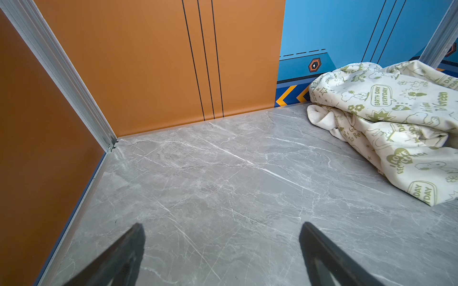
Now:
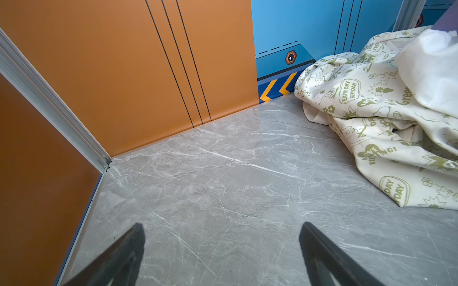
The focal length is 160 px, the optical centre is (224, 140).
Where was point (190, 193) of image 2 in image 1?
[198, 188]
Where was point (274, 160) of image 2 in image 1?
[287, 168]
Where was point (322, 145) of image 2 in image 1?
[338, 161]
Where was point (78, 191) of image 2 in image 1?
[80, 166]
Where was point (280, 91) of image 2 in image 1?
[298, 97]
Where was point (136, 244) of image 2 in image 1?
on the gripper
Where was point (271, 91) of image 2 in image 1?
[288, 96]
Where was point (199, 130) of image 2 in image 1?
[210, 124]
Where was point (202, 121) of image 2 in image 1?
[214, 116]
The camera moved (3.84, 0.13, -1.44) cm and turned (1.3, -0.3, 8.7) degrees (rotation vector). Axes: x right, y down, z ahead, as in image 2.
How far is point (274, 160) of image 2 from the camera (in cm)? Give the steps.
In image 1: (287, 168)
Lens distortion: small
With the camera's turn undone = (287, 168) rotated by (-1.3, 0.3, -8.7) degrees = (292, 162)
Parallax in x = 292 - 274 = 18 px
Pixels from centre = 292 - 224 = 68 px
Depth = (focal length * move right - pixels from centre * move ahead) / parallax = (160 * 3.84 - 68 * (-1.44)) / 18 = (614.4 - (-97.92)) / 18 = 712.32 / 18 = 39.6 cm
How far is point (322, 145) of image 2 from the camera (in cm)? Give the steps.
In image 1: (338, 161)
Lens distortion: small
With the camera's turn undone = (338, 161) rotated by (-1.3, 0.3, -8.7) degrees = (342, 147)
Parallax in x = 342 - 322 = 20 px
Pixels from centre = 342 - 224 = 118 px
Depth = (focal length * move right - pixels from centre * move ahead) / parallax = (160 * 3.84 - 118 * (-1.44)) / 20 = (614.4 - (-169.92)) / 20 = 784.32 / 20 = 39.2 cm
